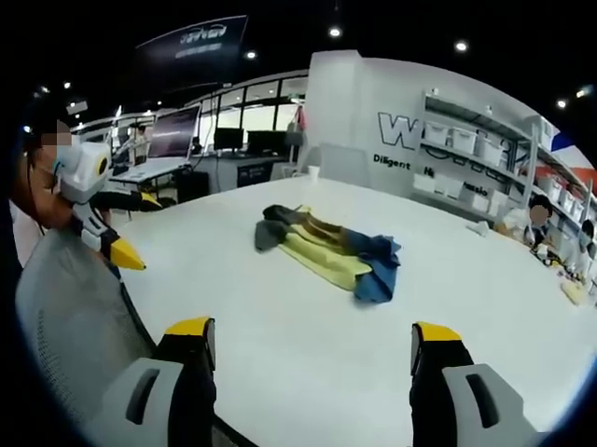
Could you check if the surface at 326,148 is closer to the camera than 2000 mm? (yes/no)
Yes.
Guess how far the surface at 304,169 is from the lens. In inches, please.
107.7 in.
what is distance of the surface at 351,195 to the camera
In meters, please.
0.915 m.
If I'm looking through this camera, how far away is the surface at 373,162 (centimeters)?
254.7 cm.
